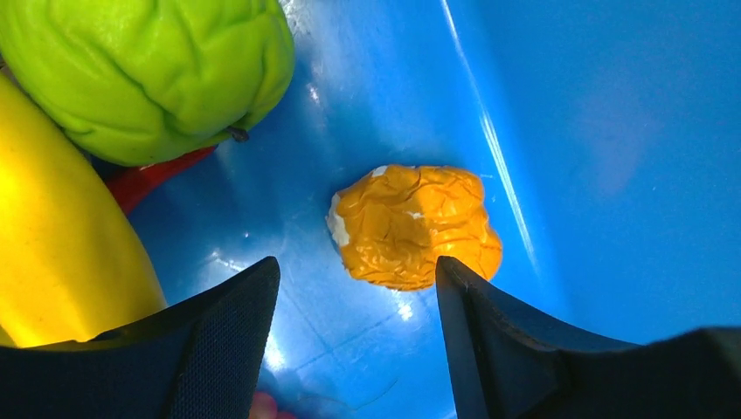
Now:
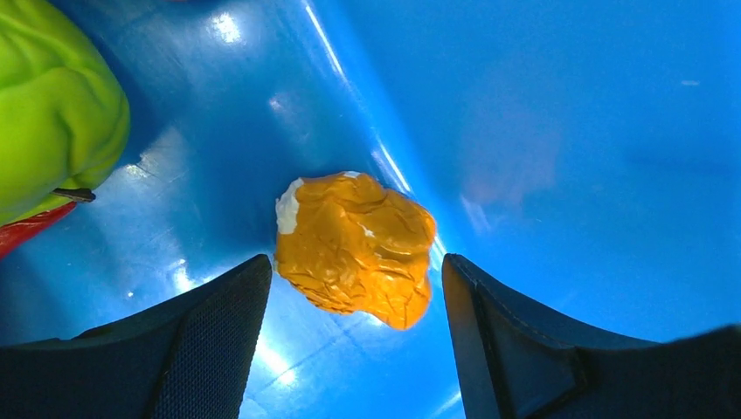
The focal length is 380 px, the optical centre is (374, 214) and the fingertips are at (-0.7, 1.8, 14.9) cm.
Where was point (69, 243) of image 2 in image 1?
[200, 186]
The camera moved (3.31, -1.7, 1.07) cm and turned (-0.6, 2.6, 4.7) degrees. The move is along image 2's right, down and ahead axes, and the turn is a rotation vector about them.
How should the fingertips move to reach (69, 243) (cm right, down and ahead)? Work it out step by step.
Same point in image 1: (200, 186)
Lens distortion: small
With the camera's turn undone = (200, 186) rotated by (0.6, -2.6, -4.7) degrees = (177, 197)
Shift in x = 177 − 69 = 108 px
Pixels from centre = 177 − 374 = -197 px
Depth = (focal length × move right − pixels from centre × move ahead) / shift = (380 × 3.31 − (-197) × 1.07) / 108 = (1257.8 − (-210.79)) / 108 = 1468.59 / 108 = 13.6 cm
Right of the camera ≈ -11.1 cm
Down from the camera ≈ 1.1 cm
Offset = (right, down, depth) − fingertips = (-11.1, 1.1, 13.6) − (-0.7, 1.8, 14.9) = (-10.4, -0.7, -1.3) cm
Would closing now pinch that exact spot? no
